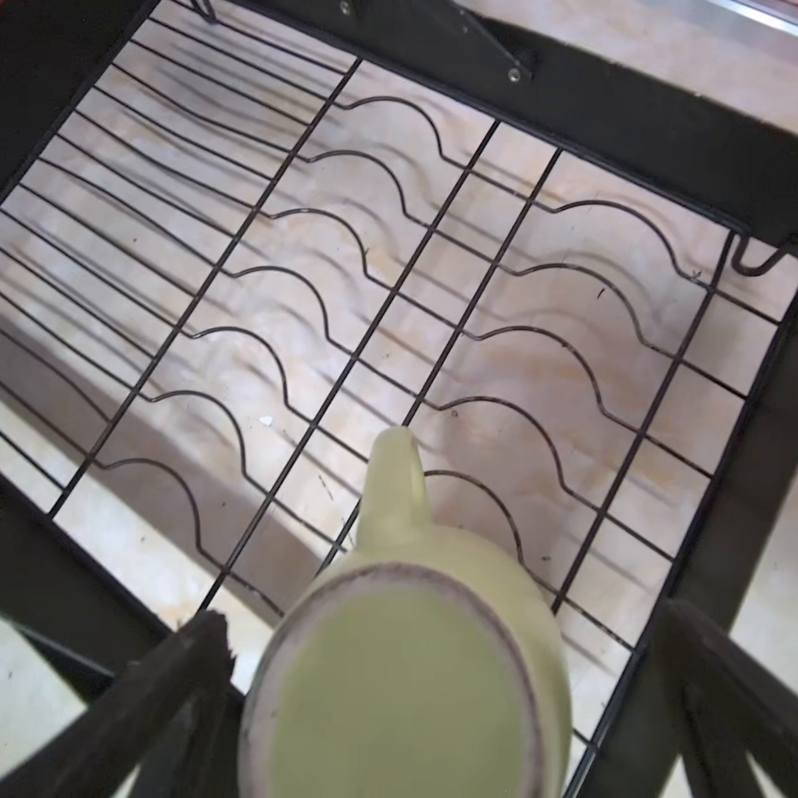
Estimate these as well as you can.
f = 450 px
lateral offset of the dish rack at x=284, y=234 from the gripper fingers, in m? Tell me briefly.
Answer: About 0.086 m to the left, I think.
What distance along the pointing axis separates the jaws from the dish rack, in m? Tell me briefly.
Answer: Close to 0.192 m.
